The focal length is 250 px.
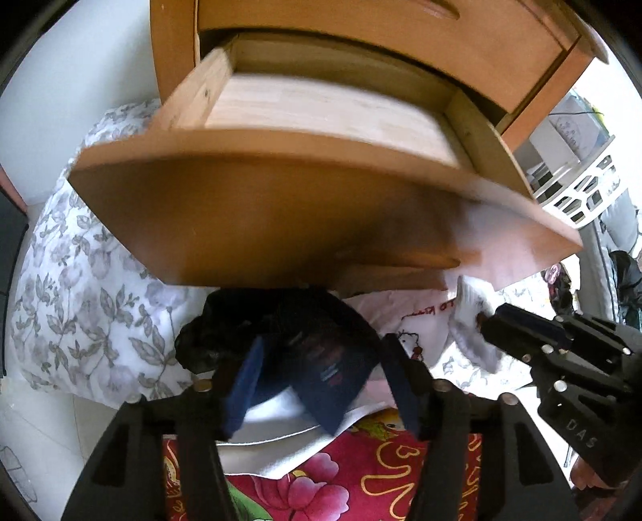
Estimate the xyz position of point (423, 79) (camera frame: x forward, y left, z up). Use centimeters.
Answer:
(26.6, -16.2, 30.5)

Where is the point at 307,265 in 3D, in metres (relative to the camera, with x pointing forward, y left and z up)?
(0.163, 0.008, 0.007)

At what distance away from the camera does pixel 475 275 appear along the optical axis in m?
0.20

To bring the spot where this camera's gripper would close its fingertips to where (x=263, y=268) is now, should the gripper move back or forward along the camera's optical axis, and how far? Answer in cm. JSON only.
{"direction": "forward", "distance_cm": 3.4}

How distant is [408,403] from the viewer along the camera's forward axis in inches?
2.95

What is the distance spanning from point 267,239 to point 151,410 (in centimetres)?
9.8

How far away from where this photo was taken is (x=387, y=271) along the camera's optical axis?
0.18m

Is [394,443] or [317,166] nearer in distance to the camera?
[317,166]

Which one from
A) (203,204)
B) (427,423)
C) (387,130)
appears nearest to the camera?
(427,423)

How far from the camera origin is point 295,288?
0.672ft

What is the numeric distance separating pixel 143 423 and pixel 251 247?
0.342ft

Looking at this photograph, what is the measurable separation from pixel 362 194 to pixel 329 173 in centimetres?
1.9

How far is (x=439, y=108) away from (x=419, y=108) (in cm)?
5.2

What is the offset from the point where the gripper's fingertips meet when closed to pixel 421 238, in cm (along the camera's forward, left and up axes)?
(0.0, -5.8, 5.6)

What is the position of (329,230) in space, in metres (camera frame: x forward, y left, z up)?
(0.121, -0.005, 0.022)

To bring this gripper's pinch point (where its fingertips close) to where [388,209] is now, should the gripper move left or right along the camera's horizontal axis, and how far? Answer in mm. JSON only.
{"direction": "right", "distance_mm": 31}

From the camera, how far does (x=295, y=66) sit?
255 millimetres

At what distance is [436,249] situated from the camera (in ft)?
0.47

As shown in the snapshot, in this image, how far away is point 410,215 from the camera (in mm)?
109

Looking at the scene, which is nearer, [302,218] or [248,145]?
[248,145]

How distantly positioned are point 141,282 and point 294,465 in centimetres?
31.4

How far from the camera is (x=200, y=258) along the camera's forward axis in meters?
0.14

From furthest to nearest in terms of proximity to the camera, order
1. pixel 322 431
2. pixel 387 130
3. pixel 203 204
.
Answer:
pixel 387 130, pixel 322 431, pixel 203 204

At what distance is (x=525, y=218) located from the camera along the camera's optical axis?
0.345ft

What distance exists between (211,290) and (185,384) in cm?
13.3

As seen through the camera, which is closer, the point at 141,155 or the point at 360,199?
the point at 141,155

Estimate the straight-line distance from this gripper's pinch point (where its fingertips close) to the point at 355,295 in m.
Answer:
0.10
